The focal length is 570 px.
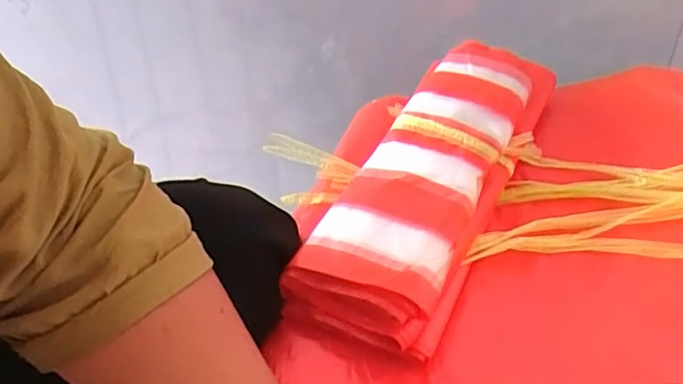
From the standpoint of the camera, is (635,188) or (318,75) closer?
(635,188)

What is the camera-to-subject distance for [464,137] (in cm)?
45.8

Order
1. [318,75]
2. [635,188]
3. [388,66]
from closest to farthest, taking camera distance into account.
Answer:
[635,188], [388,66], [318,75]

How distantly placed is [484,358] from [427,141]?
6.81 inches

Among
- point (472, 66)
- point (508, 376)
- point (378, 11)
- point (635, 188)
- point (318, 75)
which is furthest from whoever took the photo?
point (318, 75)

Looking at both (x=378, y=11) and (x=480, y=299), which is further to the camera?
(x=378, y=11)

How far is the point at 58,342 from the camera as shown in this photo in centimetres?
30.1

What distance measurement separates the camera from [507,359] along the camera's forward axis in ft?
1.229

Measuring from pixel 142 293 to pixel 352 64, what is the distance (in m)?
0.902

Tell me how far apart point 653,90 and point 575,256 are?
25.6 cm

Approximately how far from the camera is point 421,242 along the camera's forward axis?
0.391 metres

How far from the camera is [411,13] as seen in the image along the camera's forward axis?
0.855m

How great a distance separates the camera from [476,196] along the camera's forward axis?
0.431 meters

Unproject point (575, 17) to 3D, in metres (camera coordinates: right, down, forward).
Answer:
(0.297, -0.222, 0.721)

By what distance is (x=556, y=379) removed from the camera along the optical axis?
14.29 inches

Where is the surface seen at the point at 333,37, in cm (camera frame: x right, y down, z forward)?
(-1.5, -29.2, 107.3)

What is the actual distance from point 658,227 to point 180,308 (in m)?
0.364

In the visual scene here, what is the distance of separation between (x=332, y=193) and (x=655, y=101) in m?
0.351

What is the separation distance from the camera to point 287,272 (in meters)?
0.400

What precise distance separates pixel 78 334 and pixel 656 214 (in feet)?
1.392

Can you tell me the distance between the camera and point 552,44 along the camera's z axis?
0.783m

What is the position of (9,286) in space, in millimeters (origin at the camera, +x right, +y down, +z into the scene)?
(-170, 48, 290)

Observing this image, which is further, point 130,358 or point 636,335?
point 636,335
